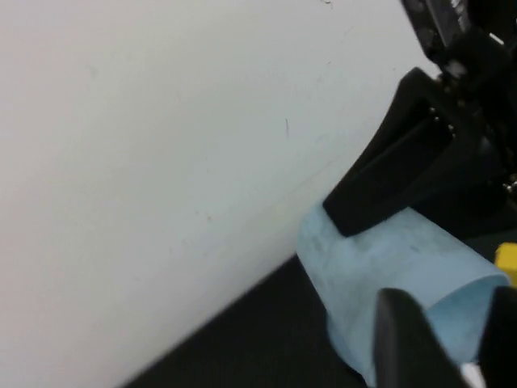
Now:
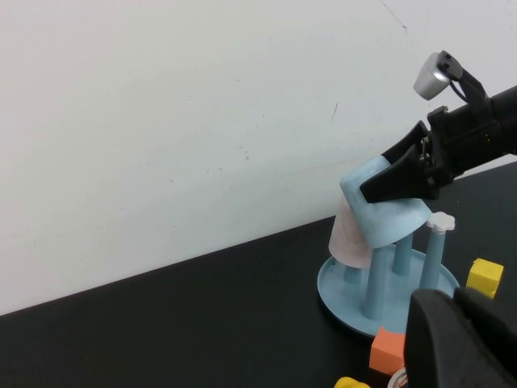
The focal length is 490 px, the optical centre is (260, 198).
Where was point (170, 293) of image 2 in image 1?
out of view
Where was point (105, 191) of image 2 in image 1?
[76, 336]
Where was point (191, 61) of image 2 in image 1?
[105, 168]
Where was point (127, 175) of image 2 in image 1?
[92, 310]
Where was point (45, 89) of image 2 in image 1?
out of view
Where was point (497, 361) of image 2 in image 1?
on the gripper
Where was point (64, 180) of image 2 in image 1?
[26, 349]
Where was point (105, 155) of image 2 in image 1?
[58, 304]
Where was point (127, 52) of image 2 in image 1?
[27, 197]
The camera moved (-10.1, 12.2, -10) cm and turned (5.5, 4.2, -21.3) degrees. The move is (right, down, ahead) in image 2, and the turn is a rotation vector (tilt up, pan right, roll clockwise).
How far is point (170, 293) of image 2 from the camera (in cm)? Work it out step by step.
In image 1: out of view, so can't triangulate
Depth by eye ≈ 65.8 cm
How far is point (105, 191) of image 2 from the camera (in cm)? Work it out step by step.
In image 1: (76, 336)
Lens distortion: small
Corrected for the turn = (76, 336) rotated by (-5.5, -4.2, 21.3) degrees = (-20, 304)
Disparity in x = -20 - 105 = -125 px
Pixels from centre = -20 - 260 = -280 px
Depth = (focal length × move right - pixels from centre × move ahead) / disparity = (490 × (-10.1) - (-280) × (-10)) / (-125) = (-4949 - 2800) / (-125) = -7749 / (-125) = 62.0 cm
